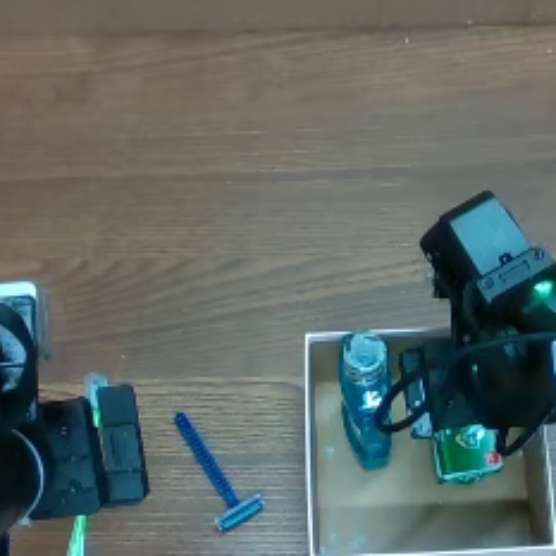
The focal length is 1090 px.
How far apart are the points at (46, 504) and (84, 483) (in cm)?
2.5
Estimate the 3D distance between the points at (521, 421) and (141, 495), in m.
0.291
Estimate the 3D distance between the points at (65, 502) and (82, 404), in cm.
5.6
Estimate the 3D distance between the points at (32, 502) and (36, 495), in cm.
0.6
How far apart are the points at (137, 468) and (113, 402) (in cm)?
4.0
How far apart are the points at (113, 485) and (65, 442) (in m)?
0.041
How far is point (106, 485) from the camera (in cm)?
60.9
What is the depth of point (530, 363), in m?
0.615
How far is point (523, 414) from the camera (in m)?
0.778
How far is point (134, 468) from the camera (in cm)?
61.8
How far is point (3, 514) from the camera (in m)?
0.521
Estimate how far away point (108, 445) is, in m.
0.616
